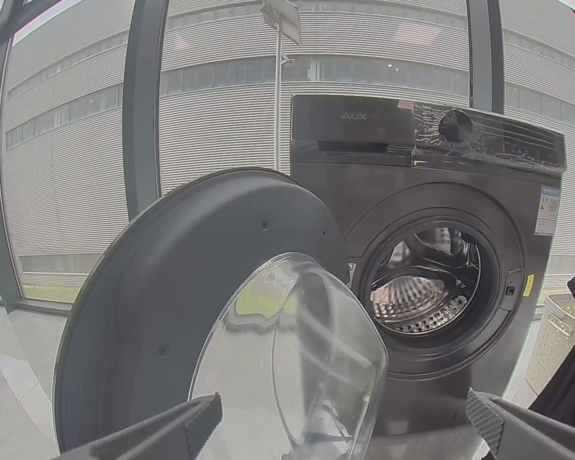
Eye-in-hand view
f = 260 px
The depth of the spot at pixel (239, 267) is 21.2cm.
The depth of the spot at pixel (442, 444) is 49.8cm.
The depth of the spot at pixel (241, 176) is 22.6cm.
The depth of the spot at pixel (297, 145) is 45.6cm.
